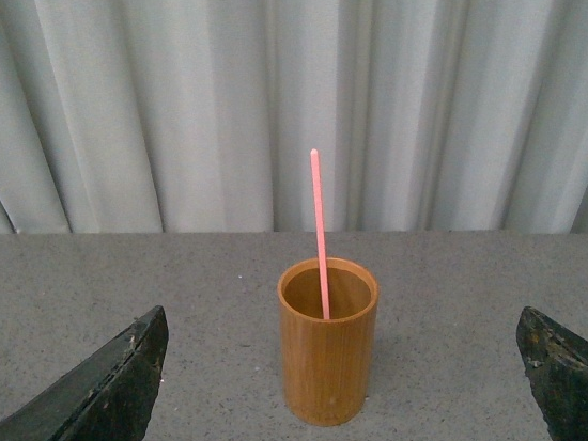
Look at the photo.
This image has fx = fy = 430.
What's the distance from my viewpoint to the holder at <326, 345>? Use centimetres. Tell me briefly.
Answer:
The range from the camera to the holder at <326, 345> is 33.0 centimetres.
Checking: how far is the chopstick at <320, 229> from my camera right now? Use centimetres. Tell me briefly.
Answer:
From the lens, the chopstick at <320, 229> is about 37.6 centimetres away.
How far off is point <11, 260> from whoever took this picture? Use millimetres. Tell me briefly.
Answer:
Point <11, 260> has a depth from the camera of 611 millimetres.
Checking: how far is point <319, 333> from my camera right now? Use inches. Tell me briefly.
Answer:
The z-distance from the camera to point <319, 333> is 12.8 inches.
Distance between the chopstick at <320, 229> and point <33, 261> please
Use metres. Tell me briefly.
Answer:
A string stretched from the chopstick at <320, 229> to point <33, 261> would measure 0.461 metres.
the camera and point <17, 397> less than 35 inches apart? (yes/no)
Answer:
yes
